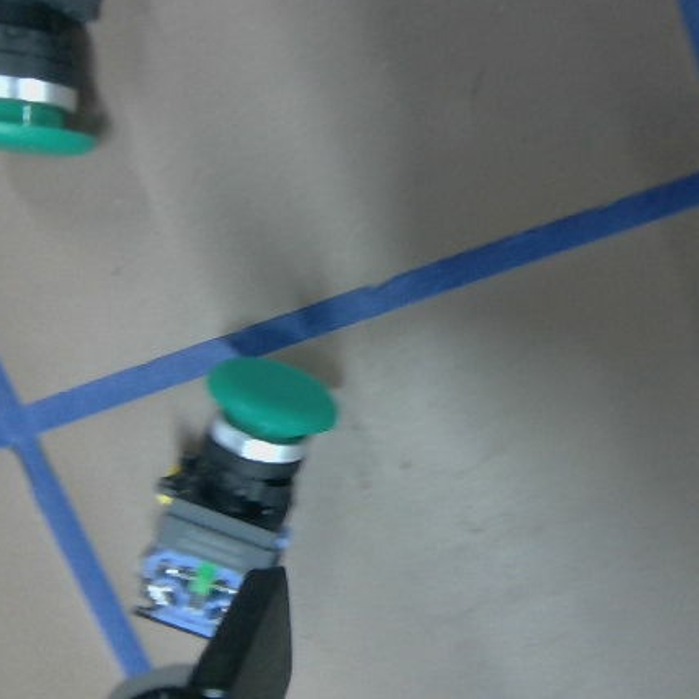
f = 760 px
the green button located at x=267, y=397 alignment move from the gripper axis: Left 6.5 cm / up 2.8 cm.
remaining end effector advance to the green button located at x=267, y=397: 5.2 cm.
